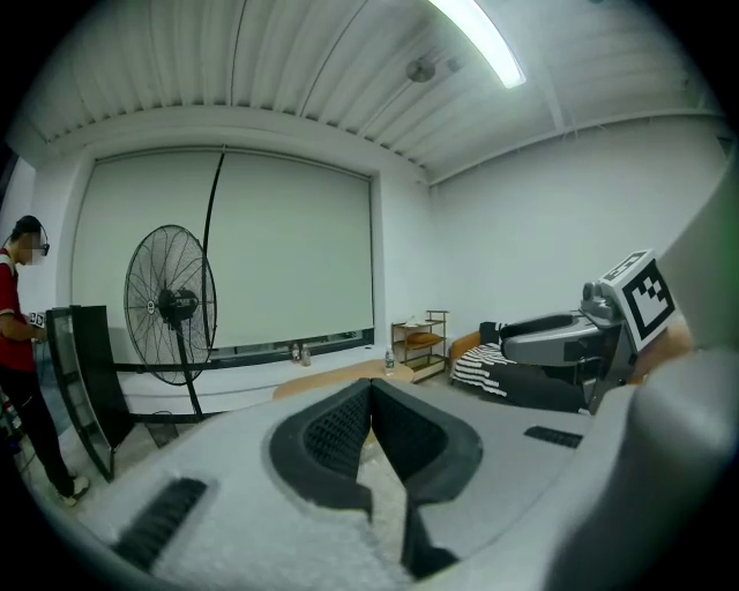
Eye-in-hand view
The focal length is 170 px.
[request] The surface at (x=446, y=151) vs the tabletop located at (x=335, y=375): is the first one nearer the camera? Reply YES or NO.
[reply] NO
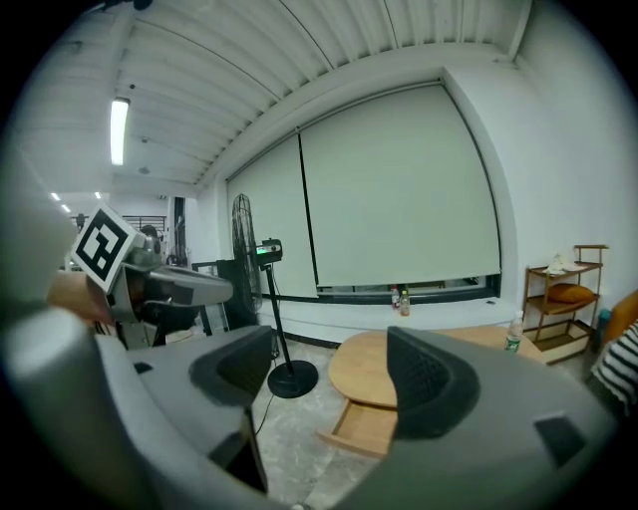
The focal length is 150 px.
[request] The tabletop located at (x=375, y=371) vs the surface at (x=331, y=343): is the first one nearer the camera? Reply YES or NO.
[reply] YES
